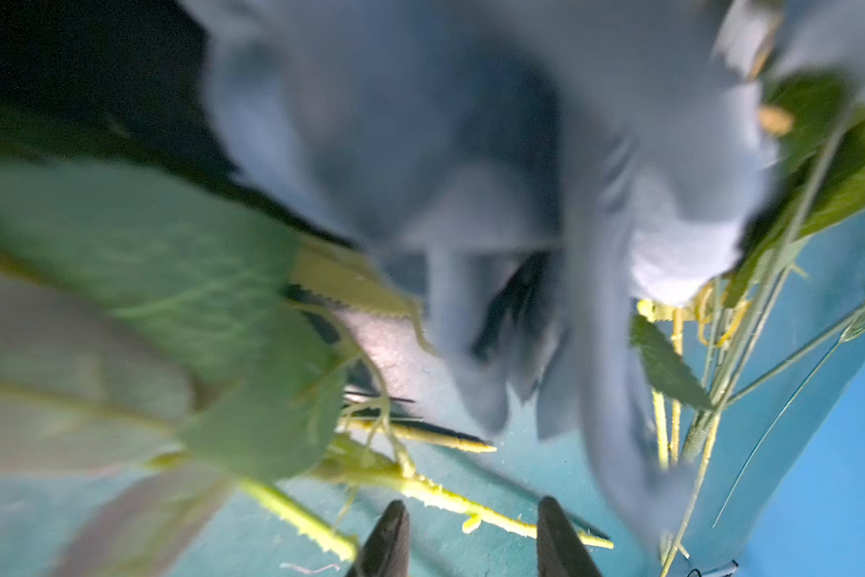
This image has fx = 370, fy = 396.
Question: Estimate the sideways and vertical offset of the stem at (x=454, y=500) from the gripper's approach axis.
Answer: left 0.7 cm, then down 5.8 cm

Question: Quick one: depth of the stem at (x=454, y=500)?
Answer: 16.0 cm

